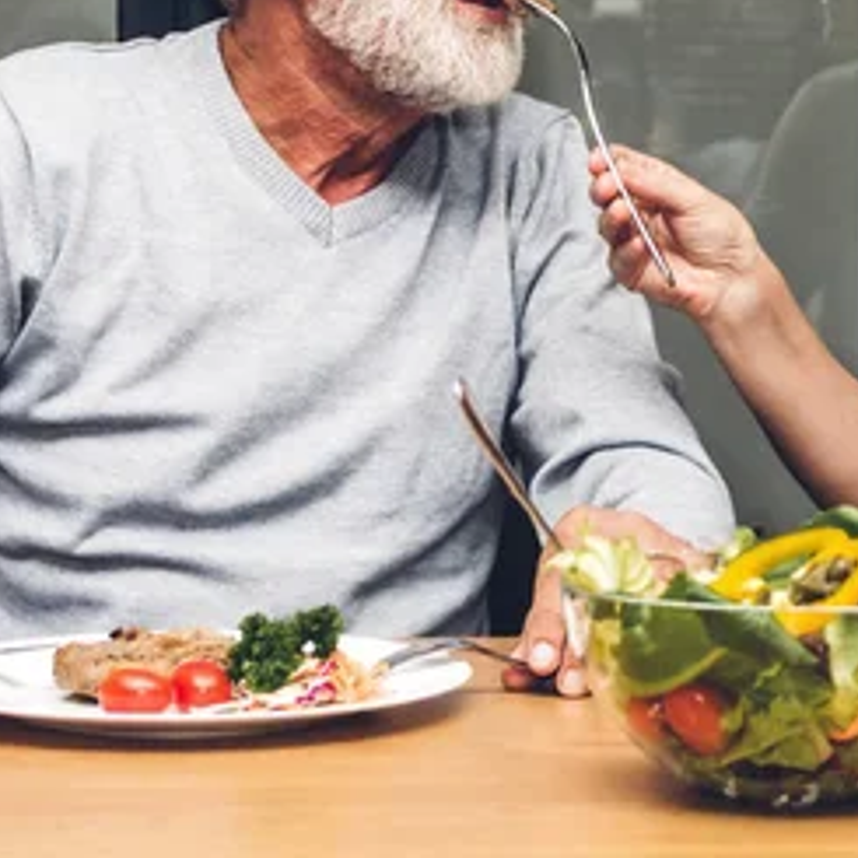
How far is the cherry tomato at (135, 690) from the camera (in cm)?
178.1
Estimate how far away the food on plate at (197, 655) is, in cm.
180.8
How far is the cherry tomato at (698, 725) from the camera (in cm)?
162.5
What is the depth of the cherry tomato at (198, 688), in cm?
179.0
